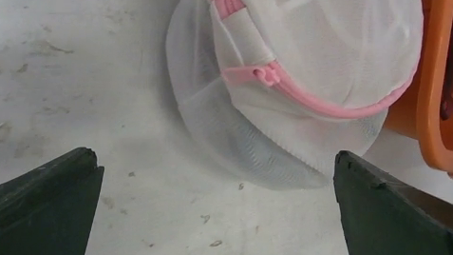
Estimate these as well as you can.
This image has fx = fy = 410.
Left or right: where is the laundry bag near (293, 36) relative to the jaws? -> The side of the gripper that the laundry bag near (293, 36) is on is the right.
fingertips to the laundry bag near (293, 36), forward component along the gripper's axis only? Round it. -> To be level with the laundry bag near (293, 36), the gripper must still advance 2in.
